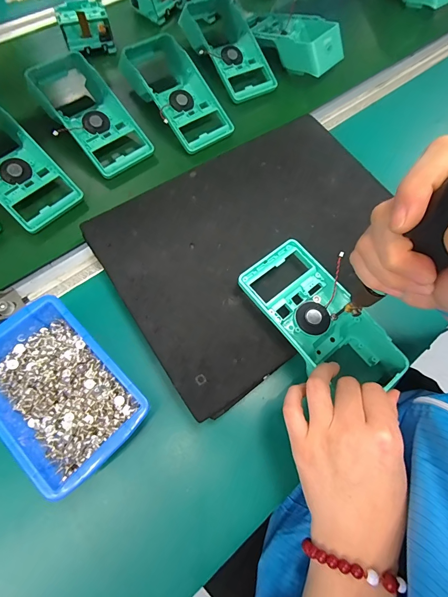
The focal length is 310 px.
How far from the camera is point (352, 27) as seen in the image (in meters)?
0.55

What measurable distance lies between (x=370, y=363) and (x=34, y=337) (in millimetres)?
345

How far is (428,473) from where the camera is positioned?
22.1cm

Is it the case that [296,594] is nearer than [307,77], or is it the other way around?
[296,594]

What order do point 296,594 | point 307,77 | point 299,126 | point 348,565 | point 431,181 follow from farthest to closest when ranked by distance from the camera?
point 307,77 → point 299,126 → point 296,594 → point 348,565 → point 431,181

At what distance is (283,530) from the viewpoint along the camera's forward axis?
329 mm

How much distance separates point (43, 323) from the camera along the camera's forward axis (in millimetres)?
306

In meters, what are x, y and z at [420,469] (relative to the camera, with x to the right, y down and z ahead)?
(0.143, 0.124, 0.225)

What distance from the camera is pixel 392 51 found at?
59.5 centimetres

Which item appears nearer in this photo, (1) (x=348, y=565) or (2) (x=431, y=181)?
(2) (x=431, y=181)

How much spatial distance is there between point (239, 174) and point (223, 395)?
26.1 cm

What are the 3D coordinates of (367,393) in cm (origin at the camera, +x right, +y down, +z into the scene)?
(11.6, 7.7, 25.1)

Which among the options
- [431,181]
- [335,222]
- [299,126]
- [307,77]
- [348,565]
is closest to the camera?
[431,181]

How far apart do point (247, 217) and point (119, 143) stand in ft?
0.73

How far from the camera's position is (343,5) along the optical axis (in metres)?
0.57

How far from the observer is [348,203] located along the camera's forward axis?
14.93 inches

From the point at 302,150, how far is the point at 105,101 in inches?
10.80

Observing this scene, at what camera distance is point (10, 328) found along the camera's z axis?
272 mm

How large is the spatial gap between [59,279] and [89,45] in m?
0.40

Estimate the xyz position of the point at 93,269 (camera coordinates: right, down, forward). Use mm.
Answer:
(-150, -34, 357)

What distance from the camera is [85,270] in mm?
355

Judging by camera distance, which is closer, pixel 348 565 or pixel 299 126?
pixel 348 565

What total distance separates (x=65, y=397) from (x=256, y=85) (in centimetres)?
50.0
